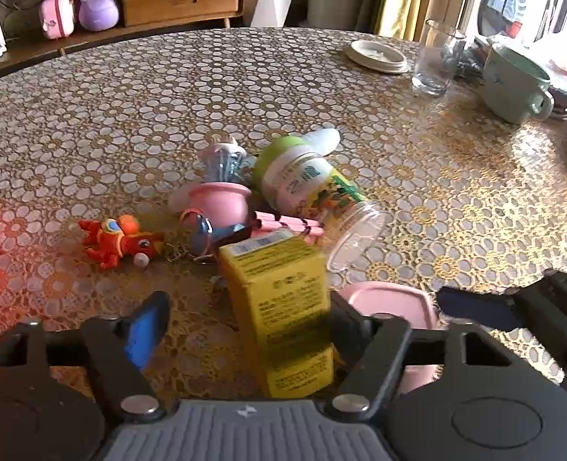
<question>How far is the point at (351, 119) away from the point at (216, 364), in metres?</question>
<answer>about 0.242 metres</answer>
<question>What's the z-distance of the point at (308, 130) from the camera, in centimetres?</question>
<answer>about 29.6 centimetres</answer>
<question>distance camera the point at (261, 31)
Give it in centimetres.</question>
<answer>about 43.8 centimetres</answer>
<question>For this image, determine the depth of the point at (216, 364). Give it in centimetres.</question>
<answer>about 16.8 centimetres</answer>
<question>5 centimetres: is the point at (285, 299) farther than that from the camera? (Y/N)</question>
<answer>Y</answer>
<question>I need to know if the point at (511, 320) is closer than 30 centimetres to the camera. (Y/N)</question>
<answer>Y</answer>
